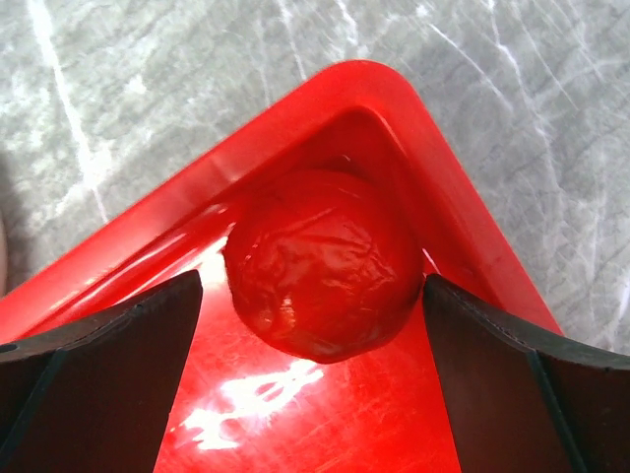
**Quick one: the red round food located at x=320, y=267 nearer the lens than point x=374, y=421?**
Yes

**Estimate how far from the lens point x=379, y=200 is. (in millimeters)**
130 millimetres

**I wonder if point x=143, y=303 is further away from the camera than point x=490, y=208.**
No

